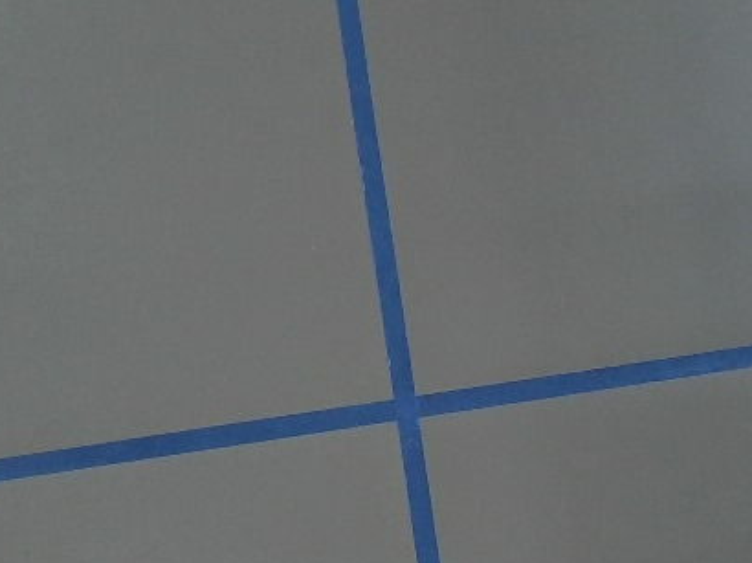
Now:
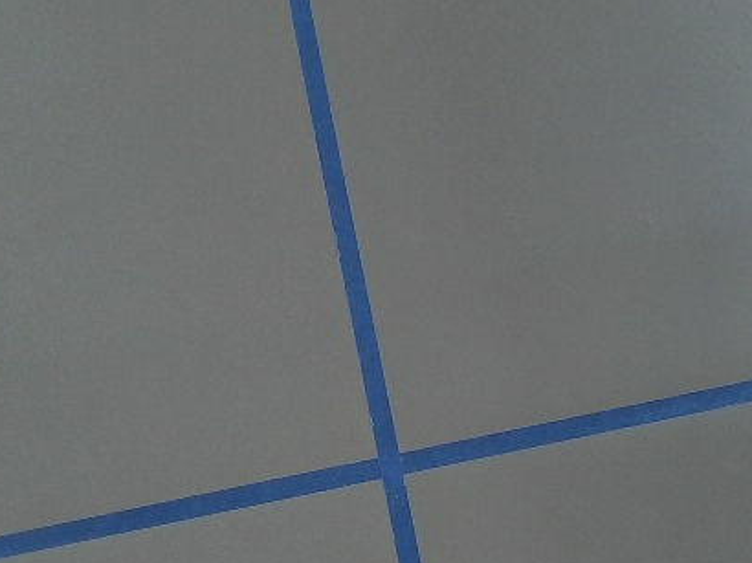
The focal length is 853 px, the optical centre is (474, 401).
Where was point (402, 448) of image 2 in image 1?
[418, 391]
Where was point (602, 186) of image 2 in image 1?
[638, 133]
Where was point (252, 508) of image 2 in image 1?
[262, 444]
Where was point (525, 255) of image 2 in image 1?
[554, 201]
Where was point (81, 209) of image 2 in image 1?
[99, 127]
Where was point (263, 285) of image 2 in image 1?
[283, 216]
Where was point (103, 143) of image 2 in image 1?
[125, 60]
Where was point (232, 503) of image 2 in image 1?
[242, 437]
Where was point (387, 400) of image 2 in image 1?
[406, 342]
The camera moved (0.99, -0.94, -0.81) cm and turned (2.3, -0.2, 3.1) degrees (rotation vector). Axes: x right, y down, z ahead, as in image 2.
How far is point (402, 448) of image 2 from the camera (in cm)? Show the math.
Match in image 1: (418, 391)
Lens distortion: small
Without the rotation = (418, 391) rotated by (-2.3, 0.2, -3.1) degrees = (421, 428)
Shift in y = 428 − 448 = -20 px
Pixels from centre = 428 − 401 = 27 px
Depth = (focal length × move down − pixels from centre × move ahead) / shift = (853 × (-0.94) − 27 × (-0.81)) / (-20) = (-801.82 − (-21.87)) / (-20) = -779.95 / (-20) = 39.0 cm
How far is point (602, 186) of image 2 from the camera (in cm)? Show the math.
Match in image 1: (638, 133)
Lens distortion: small
Without the rotation = (638, 133) rotated by (-2.3, 0.2, -3.1) degrees = (625, 162)
Shift in y = 162 − 186 = -24 px
Pixels from centre = 162 − 401 = -239 px
Depth = (focal length × move down − pixels from centre × move ahead) / shift = (853 × (-0.94) − (-239) × (-0.81)) / (-24) = (-801.82 − 193.59) / (-24) = -995.41 / (-24) = 41.5 cm
